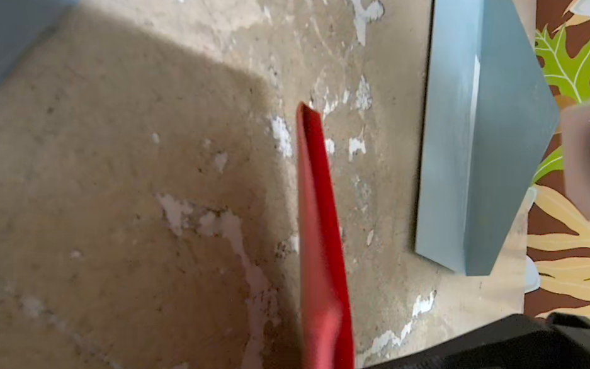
Give me the range from the camera to point [354, 77].
18.5cm

Range to point [93, 53]?
9.4cm

Measure point [354, 77] to point [27, 143], straight line.
13.1cm

Estimate how far from the lens point [113, 349] is.
9.0cm

Report the depth value at point [79, 87].
9.0cm

How far does point [27, 143] lie from the point of view of this shot?
8.1cm

